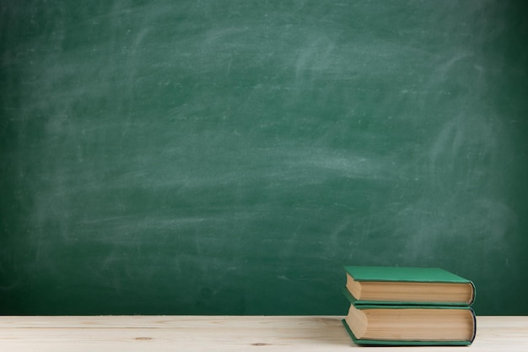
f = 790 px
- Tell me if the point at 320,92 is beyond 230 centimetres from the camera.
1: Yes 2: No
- 2
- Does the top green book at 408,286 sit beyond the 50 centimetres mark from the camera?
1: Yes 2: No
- 1
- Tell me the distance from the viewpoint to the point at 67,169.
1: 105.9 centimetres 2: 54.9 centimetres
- 1
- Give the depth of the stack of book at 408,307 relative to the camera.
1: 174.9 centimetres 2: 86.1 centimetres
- 2
